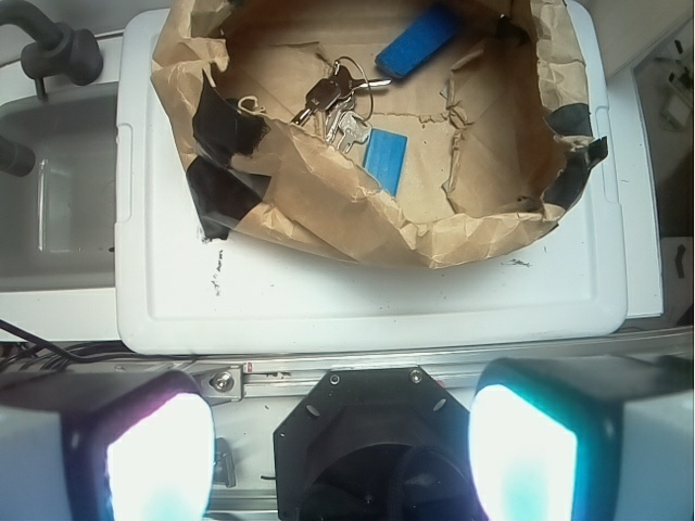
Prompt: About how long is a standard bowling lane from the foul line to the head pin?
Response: About 60 feet (18.3 m)

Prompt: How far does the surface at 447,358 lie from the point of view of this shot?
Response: 28.6 centimeters.

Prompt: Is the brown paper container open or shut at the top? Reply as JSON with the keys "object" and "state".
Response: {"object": "brown paper container", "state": "open"}

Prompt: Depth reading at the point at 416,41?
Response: 28.1 centimeters.

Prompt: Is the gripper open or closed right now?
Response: Open

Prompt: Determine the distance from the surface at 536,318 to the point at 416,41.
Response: 24.5 centimeters.

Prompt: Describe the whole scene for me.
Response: A brown paper bag patched with black tape sits on a white plastic lid or bin, and inside it are a bunch of keys and two blue blocks. A grey sink with a dark faucet is on the left. Along the bottom are two brightly glowing gripper fingers with a black fixture between them.

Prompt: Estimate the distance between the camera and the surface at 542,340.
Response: 28.7 centimeters.

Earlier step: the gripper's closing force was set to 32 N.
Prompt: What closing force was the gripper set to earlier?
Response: 32 N

